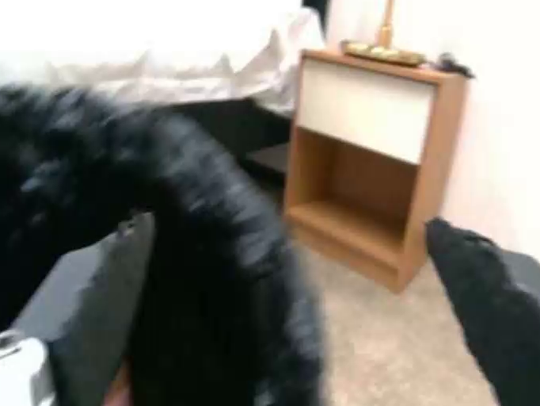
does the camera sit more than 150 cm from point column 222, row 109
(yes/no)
no
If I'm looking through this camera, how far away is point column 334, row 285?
The depth of point column 334, row 285 is 104.9 cm.
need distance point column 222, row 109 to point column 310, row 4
The distance separating point column 222, row 109 and point column 310, row 4 is roughly 53.6 cm.
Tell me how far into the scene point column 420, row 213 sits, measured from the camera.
The z-distance from the camera to point column 420, row 213 is 106.1 cm.
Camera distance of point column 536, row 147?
Along the camera's viewing axis, point column 536, row 147 is 110.1 cm out.
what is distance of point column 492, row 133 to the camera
Looking through the camera, point column 492, row 133 is about 116.0 cm away.
